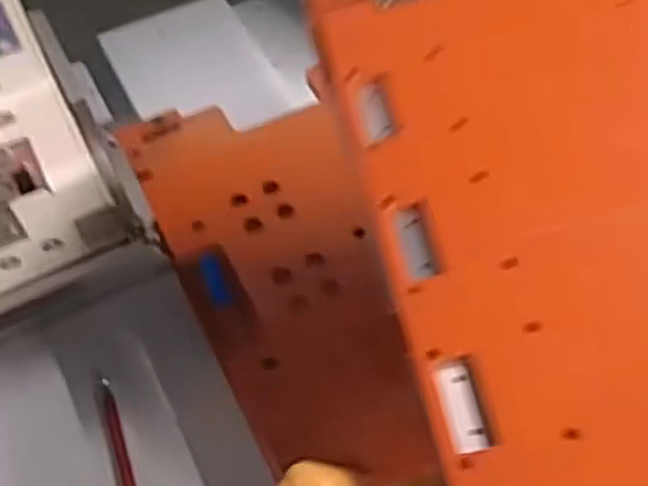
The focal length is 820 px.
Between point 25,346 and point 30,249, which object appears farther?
point 25,346

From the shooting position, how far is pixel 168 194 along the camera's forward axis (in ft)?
1.593

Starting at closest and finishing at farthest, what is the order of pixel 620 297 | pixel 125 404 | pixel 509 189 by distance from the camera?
pixel 620 297, pixel 509 189, pixel 125 404

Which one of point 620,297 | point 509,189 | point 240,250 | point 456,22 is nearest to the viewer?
point 620,297

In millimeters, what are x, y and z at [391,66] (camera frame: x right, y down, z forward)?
(27, -69, 321)

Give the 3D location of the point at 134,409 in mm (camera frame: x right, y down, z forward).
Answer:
(-125, 110, 554)

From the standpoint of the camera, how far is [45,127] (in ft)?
1.593

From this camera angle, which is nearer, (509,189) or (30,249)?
(509,189)

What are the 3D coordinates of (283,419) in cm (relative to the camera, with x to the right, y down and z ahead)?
(-1.9, 8.4, 39.8)

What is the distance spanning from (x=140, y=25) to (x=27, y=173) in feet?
1.099

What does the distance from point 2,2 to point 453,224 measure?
0.975ft

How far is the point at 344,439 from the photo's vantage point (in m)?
0.383

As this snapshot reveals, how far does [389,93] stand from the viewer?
0.317 m

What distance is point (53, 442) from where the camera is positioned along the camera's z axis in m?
0.544

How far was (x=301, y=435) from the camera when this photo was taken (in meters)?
0.389

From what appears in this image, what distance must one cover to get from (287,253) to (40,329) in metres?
0.238

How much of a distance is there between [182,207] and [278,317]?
3.81 inches

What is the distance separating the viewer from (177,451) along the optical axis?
535 mm

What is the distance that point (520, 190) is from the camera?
0.294m

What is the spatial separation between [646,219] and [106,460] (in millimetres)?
385

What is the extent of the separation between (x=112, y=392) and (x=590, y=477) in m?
0.382

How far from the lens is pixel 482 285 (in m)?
0.277

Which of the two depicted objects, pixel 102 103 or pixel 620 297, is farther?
pixel 102 103
